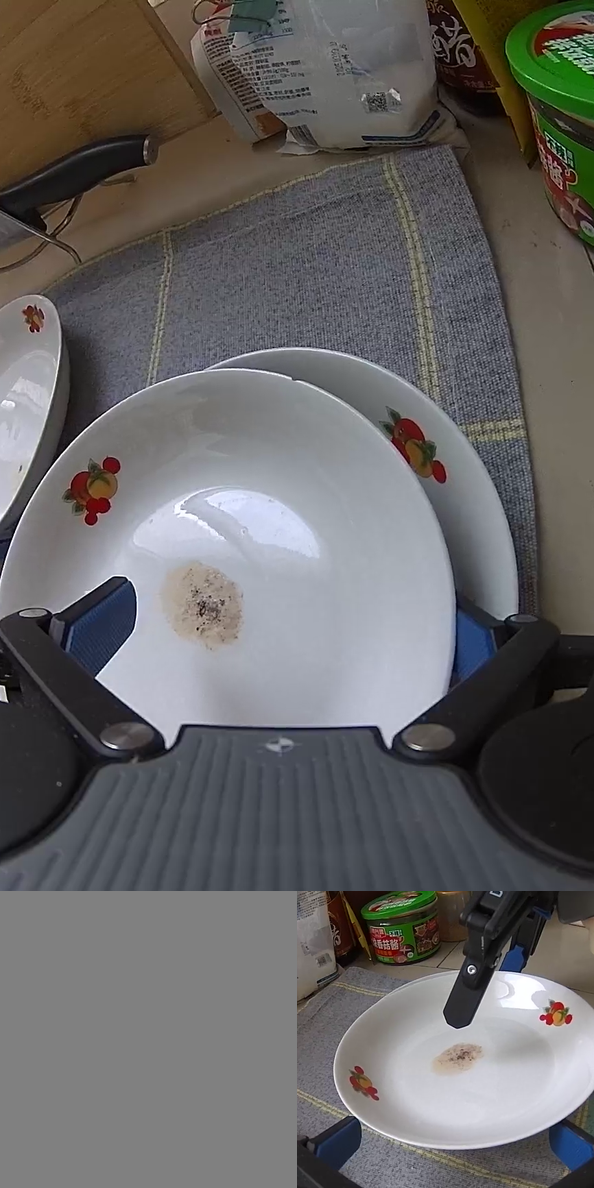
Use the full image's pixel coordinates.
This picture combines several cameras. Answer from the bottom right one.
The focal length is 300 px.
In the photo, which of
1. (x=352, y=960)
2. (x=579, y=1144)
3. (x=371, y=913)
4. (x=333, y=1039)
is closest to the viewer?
(x=579, y=1144)

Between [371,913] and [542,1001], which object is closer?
[542,1001]

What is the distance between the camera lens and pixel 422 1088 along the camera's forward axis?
17.8cm

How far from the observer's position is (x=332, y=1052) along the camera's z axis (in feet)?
0.89

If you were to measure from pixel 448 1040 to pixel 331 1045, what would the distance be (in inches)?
5.30

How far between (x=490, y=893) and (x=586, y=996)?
0.21 m

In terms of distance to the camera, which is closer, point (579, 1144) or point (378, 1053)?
point (579, 1144)

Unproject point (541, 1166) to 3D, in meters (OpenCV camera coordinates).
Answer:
(0.061, 0.081, 0.170)

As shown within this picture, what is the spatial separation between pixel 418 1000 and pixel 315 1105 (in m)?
0.12

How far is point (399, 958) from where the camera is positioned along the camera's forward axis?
376 mm

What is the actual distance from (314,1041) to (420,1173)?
183 mm

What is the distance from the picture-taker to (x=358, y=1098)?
0.504ft

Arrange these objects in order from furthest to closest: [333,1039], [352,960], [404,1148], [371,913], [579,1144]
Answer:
1. [352,960]
2. [371,913]
3. [333,1039]
4. [404,1148]
5. [579,1144]

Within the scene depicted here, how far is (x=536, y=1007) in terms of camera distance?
211 mm

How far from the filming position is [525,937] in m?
0.24

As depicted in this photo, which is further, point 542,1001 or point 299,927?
point 299,927

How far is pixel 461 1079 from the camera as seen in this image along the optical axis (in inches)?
7.12

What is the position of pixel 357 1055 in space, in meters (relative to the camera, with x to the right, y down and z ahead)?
(-0.056, 0.010, 0.183)

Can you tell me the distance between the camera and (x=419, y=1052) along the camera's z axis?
0.20m

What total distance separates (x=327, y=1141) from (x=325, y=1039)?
0.20 m

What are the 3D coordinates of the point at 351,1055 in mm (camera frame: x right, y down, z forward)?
(-59, 10, 180)

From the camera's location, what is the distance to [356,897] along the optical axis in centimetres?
39.0

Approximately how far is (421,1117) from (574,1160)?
0.287 ft
